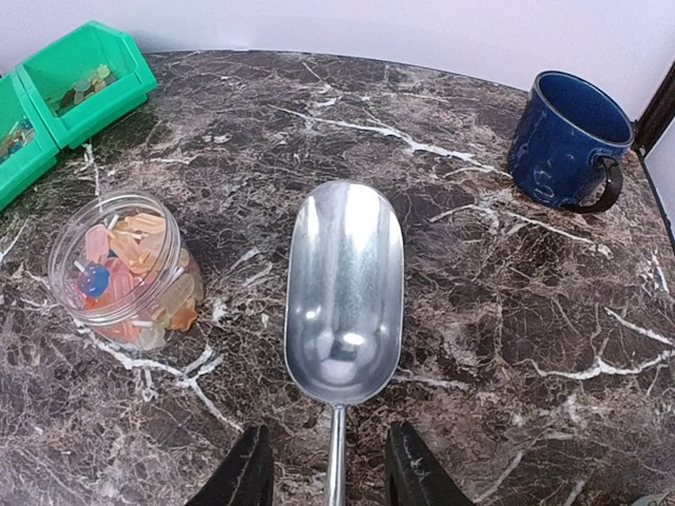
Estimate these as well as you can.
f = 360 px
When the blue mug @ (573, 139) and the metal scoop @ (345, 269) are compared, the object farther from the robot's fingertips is the blue mug.
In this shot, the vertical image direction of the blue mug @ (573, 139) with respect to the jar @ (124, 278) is up.
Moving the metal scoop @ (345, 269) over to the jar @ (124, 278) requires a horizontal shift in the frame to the left.
